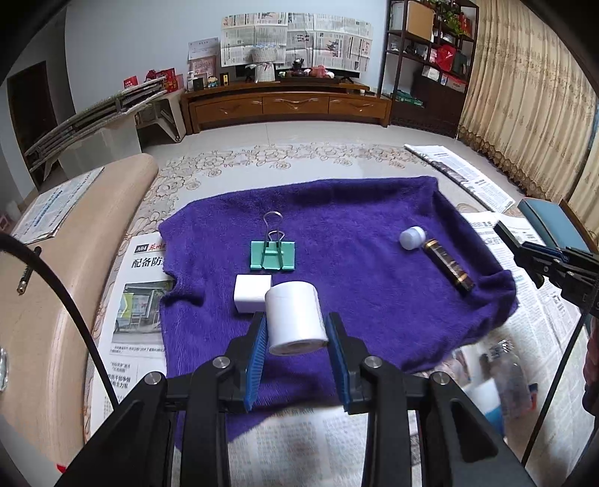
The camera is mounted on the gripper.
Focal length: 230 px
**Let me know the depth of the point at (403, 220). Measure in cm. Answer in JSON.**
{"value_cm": 27.3}

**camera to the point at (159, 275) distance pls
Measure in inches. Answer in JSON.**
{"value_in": 8.6}

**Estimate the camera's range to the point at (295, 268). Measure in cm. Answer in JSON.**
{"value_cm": 22.1}

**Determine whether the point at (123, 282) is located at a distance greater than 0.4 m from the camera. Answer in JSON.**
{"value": false}

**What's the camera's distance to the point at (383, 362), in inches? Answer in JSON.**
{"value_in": 2.9}

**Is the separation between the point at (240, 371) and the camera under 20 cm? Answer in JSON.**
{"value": true}

